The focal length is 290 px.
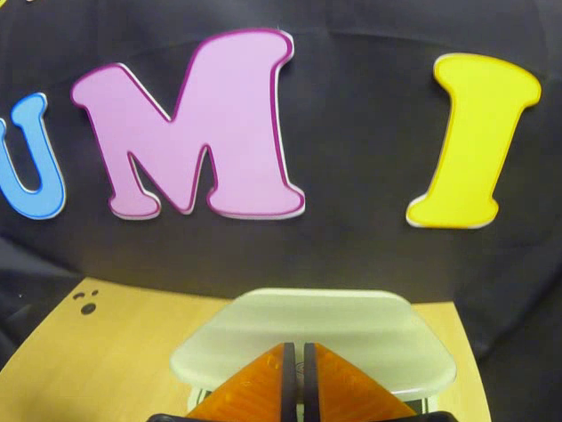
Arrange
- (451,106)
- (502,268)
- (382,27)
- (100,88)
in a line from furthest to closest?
(502,268) → (100,88) → (451,106) → (382,27)

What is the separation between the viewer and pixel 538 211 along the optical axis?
0.35m

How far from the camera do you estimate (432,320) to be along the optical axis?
1.750 ft

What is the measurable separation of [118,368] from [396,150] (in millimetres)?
699

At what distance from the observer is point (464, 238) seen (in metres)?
0.41

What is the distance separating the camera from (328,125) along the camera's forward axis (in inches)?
13.20

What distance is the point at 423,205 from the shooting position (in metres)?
0.38

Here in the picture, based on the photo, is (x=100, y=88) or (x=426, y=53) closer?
(x=426, y=53)

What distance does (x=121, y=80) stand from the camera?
0.32 metres

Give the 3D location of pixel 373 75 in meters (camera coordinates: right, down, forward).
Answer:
(0.104, -0.183, 0.290)

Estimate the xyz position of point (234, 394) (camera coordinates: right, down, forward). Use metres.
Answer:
(-0.020, 0.080, 0.089)

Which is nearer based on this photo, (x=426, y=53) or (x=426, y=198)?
(x=426, y=53)

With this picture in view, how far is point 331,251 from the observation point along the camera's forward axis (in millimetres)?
462

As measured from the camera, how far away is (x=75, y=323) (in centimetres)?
57.1

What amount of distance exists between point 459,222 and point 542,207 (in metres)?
0.18

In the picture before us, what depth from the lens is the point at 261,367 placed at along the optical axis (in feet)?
0.38

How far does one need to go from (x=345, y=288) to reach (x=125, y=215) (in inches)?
17.42

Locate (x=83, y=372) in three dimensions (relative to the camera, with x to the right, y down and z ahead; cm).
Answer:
(-45.0, 38.9, 41.9)

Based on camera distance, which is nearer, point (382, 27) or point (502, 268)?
point (382, 27)

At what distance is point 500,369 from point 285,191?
2.461 ft

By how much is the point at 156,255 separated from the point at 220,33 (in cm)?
47.2

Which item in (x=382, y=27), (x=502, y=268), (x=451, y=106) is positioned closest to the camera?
(x=382, y=27)

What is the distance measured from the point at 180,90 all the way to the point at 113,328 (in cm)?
63.0
